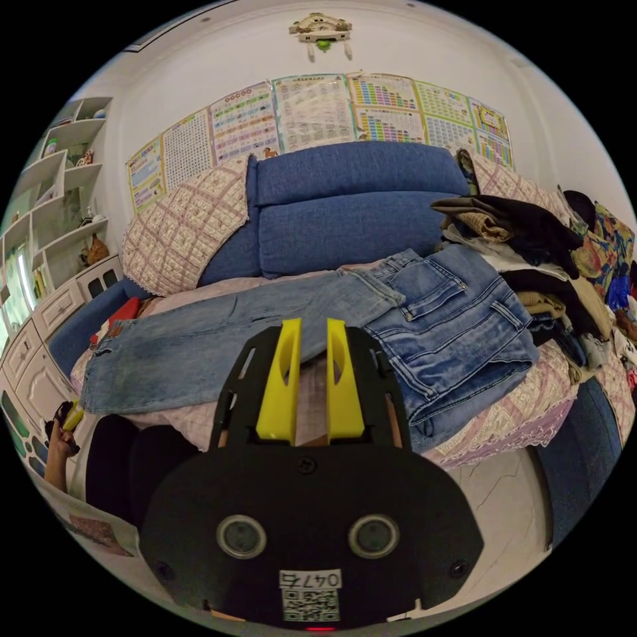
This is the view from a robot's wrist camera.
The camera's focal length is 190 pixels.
60cm — is the spot at pixel [304, 412] closer than that to the camera? Write 1 for yes and 0 for no.
Answer:
1
Quick sanity check: the spot at pixel [196, 236] more than 100cm out from the camera? Write 1 for yes and 0 for no.
Answer:
0
is the spot at pixel [193, 432] further away than 60cm from cam
Write 1 for yes and 0 for no.
Answer:
0
Guess how far the spot at pixel [262, 199] is from the lens. Report lengths in centimeters. Digits only.
Answer:
69.9
So how far away from us is the spot at pixel [271, 226] in this picture? Report lengths in centimeters. Digits only.
Answer:
68.9
Tell me the distance from the viewpoint to the spot at pixel [217, 241]. Report lengths in centimeters. Digits only.
Answer:
69.9
Is the spot at pixel [243, 316] less than 30cm from the camera? Write 1 for yes and 0 for no.
Answer:
0
